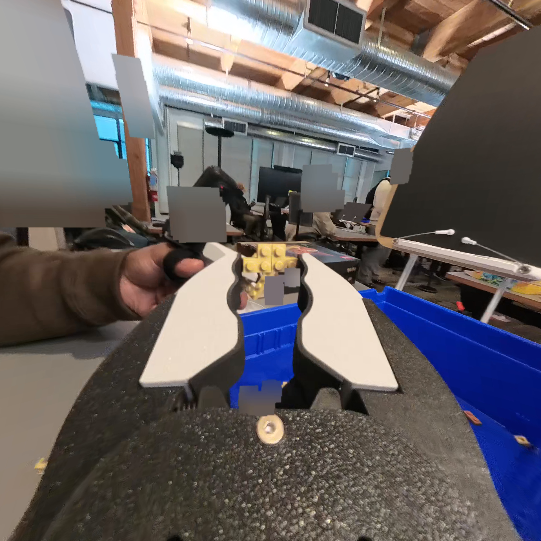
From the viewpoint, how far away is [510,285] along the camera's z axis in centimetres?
122.8

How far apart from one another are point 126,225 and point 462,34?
430.5 centimetres

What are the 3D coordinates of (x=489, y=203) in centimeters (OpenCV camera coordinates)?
(34.9, -10.7, 36.2)

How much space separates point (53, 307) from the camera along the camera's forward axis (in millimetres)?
284

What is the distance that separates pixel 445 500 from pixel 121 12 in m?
3.651

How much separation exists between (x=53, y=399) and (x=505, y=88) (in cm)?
79.9

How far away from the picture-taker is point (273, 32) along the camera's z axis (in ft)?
7.267

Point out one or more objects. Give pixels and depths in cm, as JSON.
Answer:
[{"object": "small tan stepped plate", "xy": [265, 259], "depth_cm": 12.5}]

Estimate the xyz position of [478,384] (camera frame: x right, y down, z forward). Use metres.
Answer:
(0.249, 0.136, 0.271)

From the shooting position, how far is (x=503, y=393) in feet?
0.830

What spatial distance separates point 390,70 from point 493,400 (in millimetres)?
3685

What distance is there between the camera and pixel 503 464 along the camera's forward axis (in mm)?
214

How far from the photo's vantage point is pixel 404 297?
0.344m

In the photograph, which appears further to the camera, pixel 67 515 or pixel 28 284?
pixel 28 284

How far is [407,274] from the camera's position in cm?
48.0

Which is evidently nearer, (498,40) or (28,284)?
(28,284)

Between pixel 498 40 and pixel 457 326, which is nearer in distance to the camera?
pixel 457 326

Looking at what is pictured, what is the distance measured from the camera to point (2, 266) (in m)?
0.278
